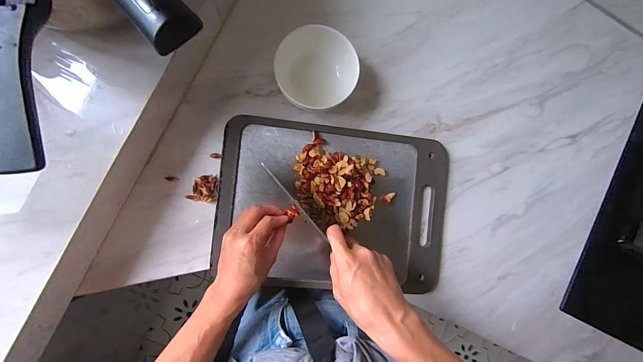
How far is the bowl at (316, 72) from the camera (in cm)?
41.6
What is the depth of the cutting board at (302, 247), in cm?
43.8
